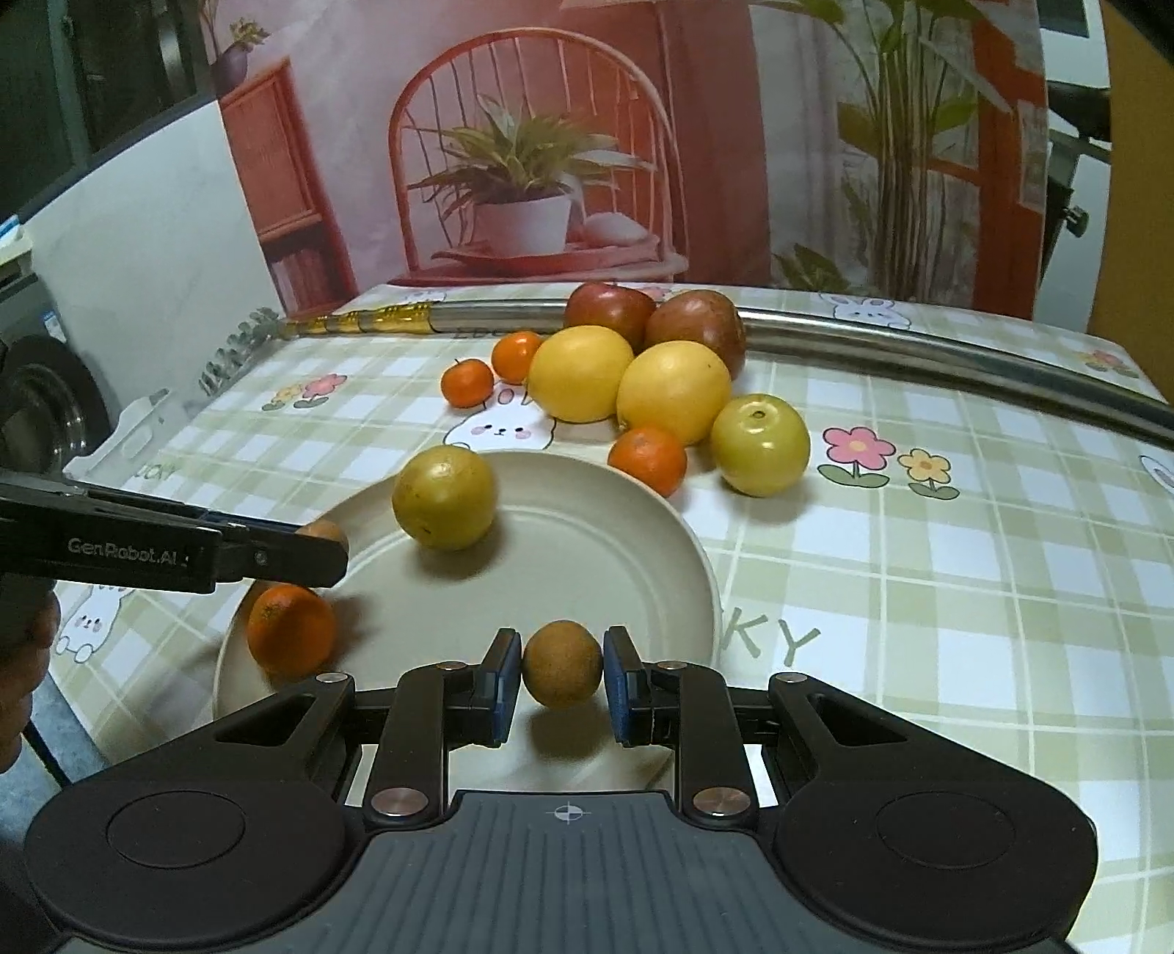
To separate the green-yellow round fruit @ (446, 492) from the orange @ (650, 452) by inserting the gripper between them, on which side of the green-yellow round fruit @ (446, 492) does it enter in the image, left or right?
A: left B: right
B
In a y-up frame laid over the photo, is the y component of the offset vector from the yellow-green fruit @ (564, 657) toward the green-yellow round fruit @ (446, 492) negative or positive?
A: positive B: negative
A
Which direction, left or right, would the green-yellow round fruit @ (446, 492) need to go to end up on the other side of the orange @ (650, 452) as seen by the camera?
A: left B: right
B
When painting this scene from back to front, would the orange @ (650, 452) be painted after the yellow-green fruit @ (564, 657)?
A: no B: yes
A
In a depth map coloured red for near and blue for far, would the yellow-green fruit @ (564, 657) be redder than the orange @ (650, 452)?
A: yes B: no
A
